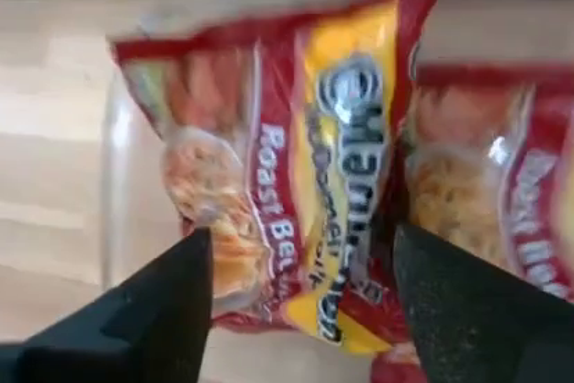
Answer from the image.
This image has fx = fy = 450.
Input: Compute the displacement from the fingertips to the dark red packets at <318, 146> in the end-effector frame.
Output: Right 1 cm, then up 1 cm, then forward 5 cm
